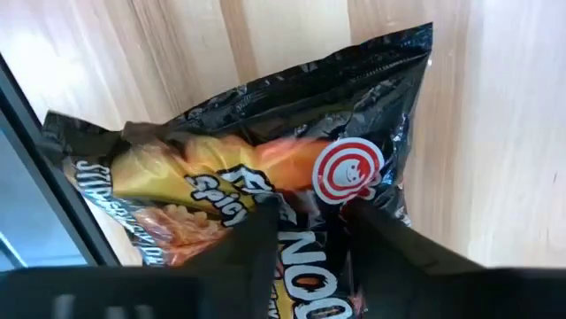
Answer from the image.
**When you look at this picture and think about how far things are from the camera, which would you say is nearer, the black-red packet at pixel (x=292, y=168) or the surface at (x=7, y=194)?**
black-red packet at pixel (x=292, y=168)

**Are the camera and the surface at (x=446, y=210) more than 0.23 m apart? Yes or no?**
no

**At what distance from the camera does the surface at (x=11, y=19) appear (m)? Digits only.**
0.106

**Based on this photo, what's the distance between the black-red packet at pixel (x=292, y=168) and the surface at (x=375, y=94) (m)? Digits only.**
0.030

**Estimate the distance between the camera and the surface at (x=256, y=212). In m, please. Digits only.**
0.090

